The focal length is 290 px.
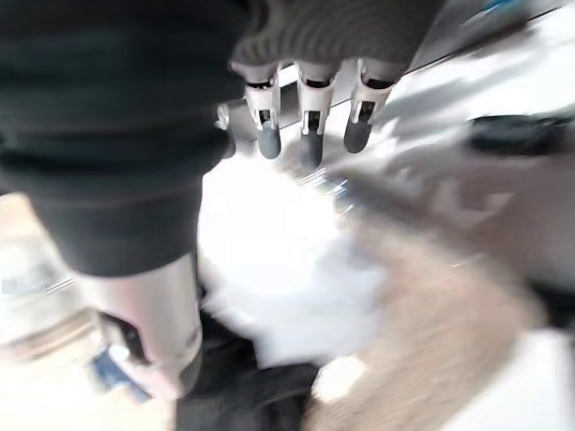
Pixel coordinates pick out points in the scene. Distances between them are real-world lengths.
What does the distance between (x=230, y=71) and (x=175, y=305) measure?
0.069 m

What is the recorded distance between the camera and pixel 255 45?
7.3cm

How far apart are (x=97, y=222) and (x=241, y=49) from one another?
5.4cm

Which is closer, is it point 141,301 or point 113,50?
point 113,50

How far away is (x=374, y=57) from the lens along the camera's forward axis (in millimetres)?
87

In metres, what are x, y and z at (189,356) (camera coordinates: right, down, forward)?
(-0.042, 0.060, 0.121)

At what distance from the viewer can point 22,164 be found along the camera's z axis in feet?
0.182

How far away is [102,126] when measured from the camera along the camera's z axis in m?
0.054

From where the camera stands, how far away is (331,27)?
0.073 metres

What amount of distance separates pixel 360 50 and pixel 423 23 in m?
0.016

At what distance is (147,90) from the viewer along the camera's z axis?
0.053 m

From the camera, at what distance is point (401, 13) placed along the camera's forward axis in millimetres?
75

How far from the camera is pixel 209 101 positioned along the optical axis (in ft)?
0.207

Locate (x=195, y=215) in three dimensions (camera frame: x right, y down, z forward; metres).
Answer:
(-0.027, 0.000, 0.085)

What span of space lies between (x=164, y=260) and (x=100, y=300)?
0.022 meters

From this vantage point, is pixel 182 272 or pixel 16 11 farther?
pixel 182 272

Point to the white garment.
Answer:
(287, 276)

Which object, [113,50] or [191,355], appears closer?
[113,50]
